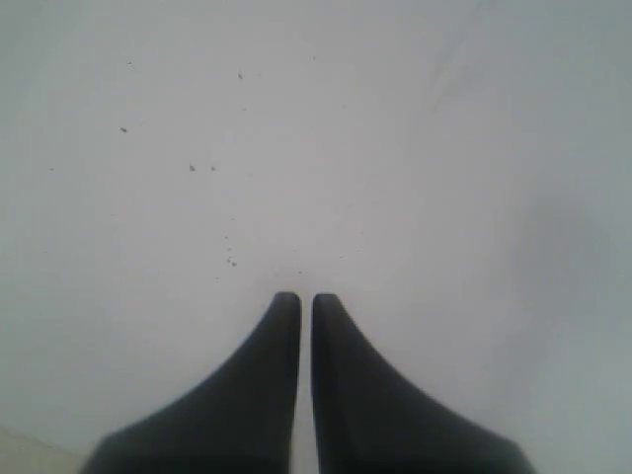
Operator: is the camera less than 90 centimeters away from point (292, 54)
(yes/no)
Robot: Yes.
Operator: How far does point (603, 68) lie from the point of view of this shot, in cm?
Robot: 49.2 centimeters.
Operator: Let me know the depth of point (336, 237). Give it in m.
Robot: 0.526 meters.
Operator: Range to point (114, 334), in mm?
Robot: 565 millimeters.
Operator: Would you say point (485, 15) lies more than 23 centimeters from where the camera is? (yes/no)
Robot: Yes.
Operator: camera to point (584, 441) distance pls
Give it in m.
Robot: 0.535 meters.
